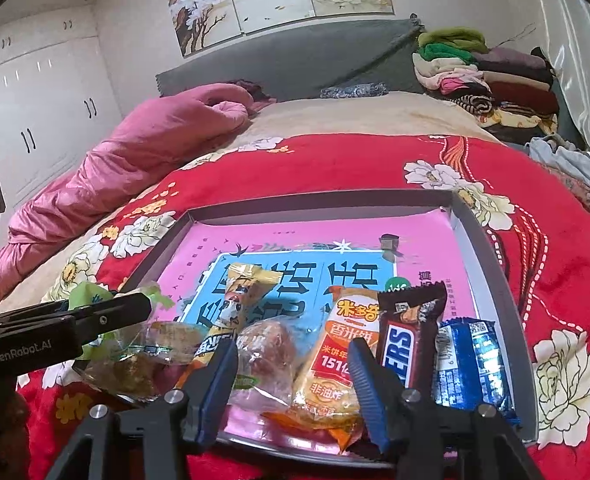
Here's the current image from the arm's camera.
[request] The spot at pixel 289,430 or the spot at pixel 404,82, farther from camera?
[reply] The spot at pixel 404,82.
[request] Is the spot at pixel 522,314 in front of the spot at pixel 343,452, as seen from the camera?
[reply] Nope.
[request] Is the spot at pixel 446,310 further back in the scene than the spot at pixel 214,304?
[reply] Nope.
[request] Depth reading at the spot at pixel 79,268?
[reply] Approx. 31.1 centimetres.
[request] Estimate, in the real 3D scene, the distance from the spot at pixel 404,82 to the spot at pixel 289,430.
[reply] Approx. 200.5 centimetres.
